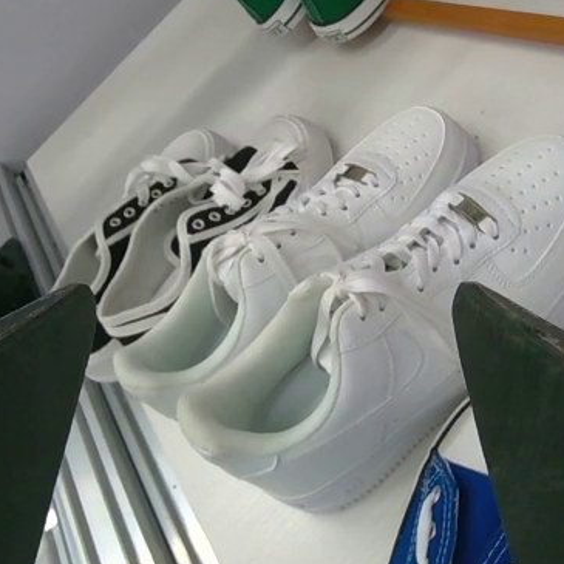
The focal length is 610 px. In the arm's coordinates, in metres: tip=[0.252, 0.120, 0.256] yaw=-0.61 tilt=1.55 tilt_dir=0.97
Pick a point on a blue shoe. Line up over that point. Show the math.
Blue shoe: at (450, 538)
Where the gripper would land: (505, 505)
Error right in the picture ≈ -0.020 m
Error up in the picture ≈ -0.021 m
Picture right, in the arm's axes = (cos(yaw), sin(yaw)) = (cos(-0.61), sin(-0.61)) = (0.820, -0.573)
Picture up, in the arm's axes = (-sin(yaw), cos(yaw)) = (0.573, 0.820)
Move = error right · picture right + error up · picture up = -0.020 · (0.820, -0.573) + (-0.021) · (0.573, 0.820) = (-0.028, -0.006) m
Target = tip + move = (0.252, 0.120) + (-0.028, -0.006) = (0.224, 0.114) m
Distance to move = √((-0.028)² + (-0.006)²) = 0.029 m
Lined up before the move (within 0.02 m)? 0.029 ≥ 0.02, so no
